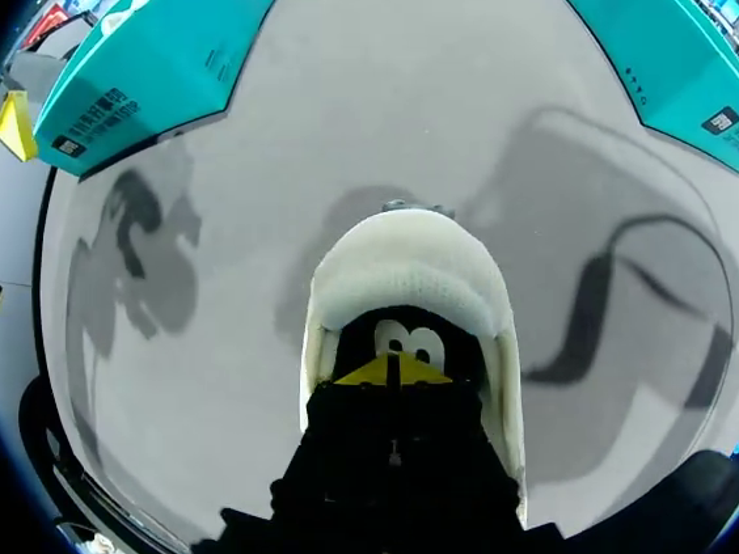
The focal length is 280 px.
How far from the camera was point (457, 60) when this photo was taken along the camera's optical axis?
17.1cm

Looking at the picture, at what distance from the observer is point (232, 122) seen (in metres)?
0.195

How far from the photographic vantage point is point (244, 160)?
19.0cm

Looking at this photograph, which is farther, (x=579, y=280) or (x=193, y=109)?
(x=193, y=109)

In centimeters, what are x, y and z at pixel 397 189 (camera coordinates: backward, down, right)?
(-17.2, -5.6, 1.8)

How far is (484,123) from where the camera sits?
0.544 feet

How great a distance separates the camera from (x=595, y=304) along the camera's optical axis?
0.148m

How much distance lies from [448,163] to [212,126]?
0.690ft

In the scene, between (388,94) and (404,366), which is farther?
(388,94)

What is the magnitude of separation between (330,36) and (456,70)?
0.419 ft

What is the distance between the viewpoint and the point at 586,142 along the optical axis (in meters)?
0.153

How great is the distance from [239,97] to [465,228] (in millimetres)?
229

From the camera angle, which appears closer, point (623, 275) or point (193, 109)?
point (623, 275)

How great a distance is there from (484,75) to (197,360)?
32.8 centimetres

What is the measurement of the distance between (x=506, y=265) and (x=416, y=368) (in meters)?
0.106

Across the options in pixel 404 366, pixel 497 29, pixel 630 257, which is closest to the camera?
pixel 404 366

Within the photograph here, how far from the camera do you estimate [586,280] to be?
15.0cm

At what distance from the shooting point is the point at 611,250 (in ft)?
0.484

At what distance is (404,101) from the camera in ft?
0.574

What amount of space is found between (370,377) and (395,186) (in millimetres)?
126

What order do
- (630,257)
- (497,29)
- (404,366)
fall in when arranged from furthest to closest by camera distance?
(497,29)
(630,257)
(404,366)

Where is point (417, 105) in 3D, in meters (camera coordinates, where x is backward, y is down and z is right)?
(-0.173, -0.125, 0.033)

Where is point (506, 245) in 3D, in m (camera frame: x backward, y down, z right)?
(-0.160, -0.019, 0.086)
